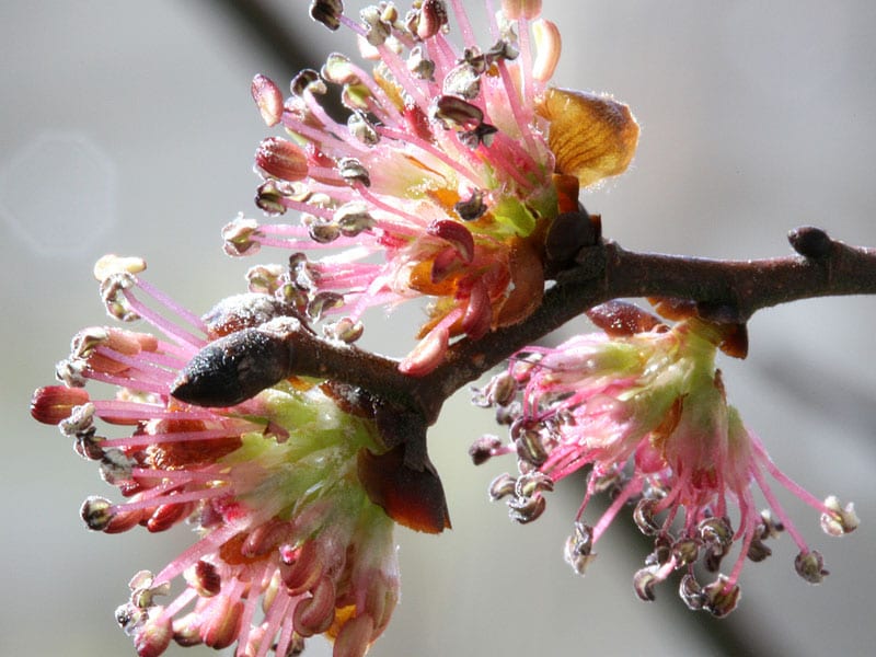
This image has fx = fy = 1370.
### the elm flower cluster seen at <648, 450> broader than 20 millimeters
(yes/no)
No

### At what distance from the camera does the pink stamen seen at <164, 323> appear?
Approx. 4.3 centimeters

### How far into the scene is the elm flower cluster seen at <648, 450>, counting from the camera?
Approx. 4.9 centimeters

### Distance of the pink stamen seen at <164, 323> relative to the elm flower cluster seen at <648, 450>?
Approx. 1.7 centimeters

